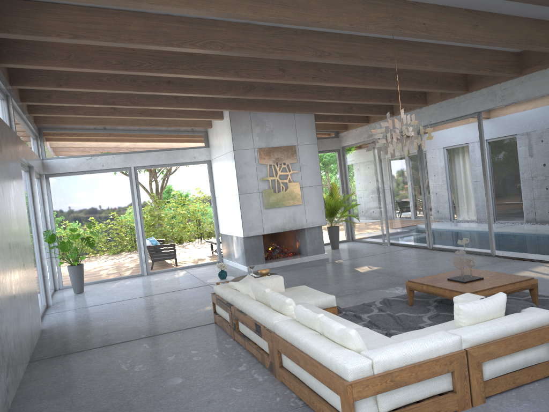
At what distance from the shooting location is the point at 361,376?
3130 millimetres

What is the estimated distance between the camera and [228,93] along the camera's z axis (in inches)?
333

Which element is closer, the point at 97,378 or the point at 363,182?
the point at 97,378

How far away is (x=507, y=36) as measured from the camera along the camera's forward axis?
6175 millimetres

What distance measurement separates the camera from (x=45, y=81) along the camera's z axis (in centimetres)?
741

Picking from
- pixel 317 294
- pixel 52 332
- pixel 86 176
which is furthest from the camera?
pixel 86 176

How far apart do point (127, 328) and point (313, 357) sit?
4.06 metres

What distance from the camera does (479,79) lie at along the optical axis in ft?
28.4

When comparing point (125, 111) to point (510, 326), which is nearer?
point (510, 326)

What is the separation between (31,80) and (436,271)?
23.9 feet

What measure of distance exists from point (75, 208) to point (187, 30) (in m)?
6.80

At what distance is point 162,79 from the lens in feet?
26.4

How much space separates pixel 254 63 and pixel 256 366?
4674 millimetres

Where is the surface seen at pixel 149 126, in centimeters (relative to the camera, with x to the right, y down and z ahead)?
(-295, -189, 1126)

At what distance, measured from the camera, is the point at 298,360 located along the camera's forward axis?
12.4 ft

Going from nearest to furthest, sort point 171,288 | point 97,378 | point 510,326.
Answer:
point 510,326 < point 97,378 < point 171,288

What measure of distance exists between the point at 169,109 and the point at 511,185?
9866mm

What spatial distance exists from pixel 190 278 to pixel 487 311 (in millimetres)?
7686

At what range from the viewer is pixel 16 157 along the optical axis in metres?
6.91

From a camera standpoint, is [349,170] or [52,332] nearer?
[52,332]

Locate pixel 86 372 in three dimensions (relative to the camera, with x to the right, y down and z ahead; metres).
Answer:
(-2.02, 1.79, 5.11)

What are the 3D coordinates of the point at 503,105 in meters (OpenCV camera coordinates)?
(4.01, -1.76, 8.32)

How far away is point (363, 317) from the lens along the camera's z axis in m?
5.86
